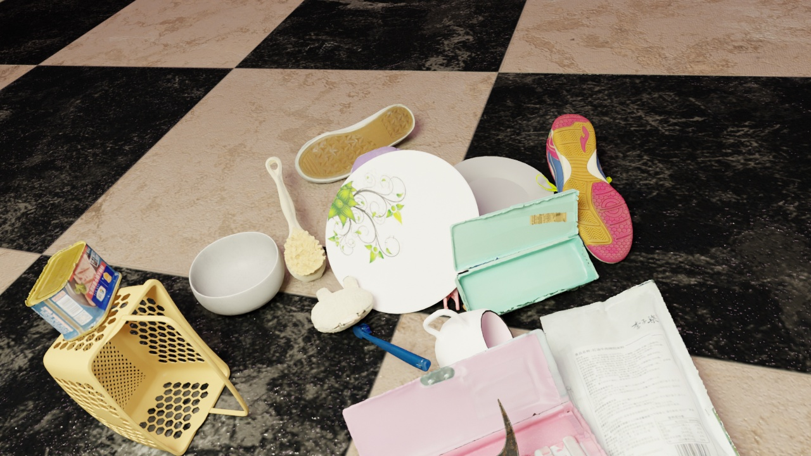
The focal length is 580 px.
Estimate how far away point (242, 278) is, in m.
0.809
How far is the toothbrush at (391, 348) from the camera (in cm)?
69.3
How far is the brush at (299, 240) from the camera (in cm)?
90.7
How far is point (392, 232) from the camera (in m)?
0.804
